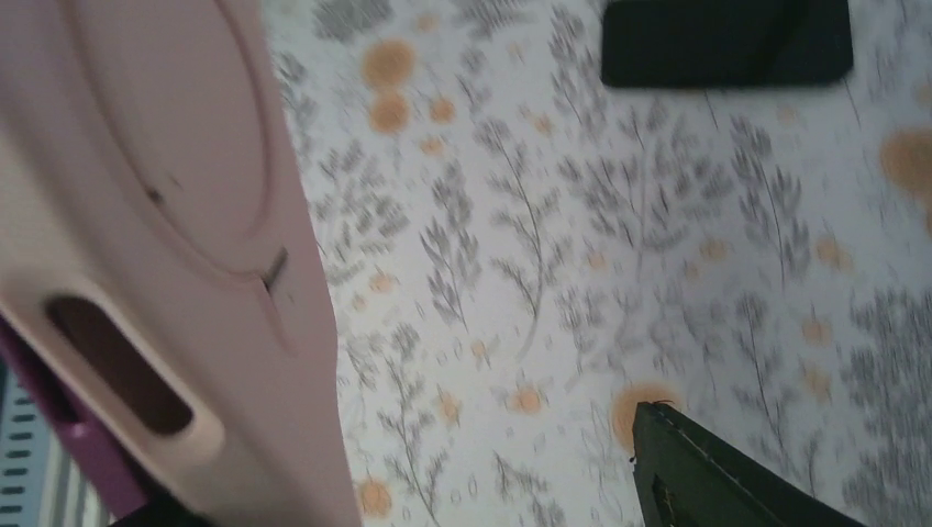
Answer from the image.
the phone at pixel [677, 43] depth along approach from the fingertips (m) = 0.269
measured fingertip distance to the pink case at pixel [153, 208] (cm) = 7.0
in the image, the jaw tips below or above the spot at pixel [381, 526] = above
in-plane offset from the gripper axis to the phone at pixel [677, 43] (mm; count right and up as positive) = +127, +73
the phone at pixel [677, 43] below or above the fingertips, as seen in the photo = above
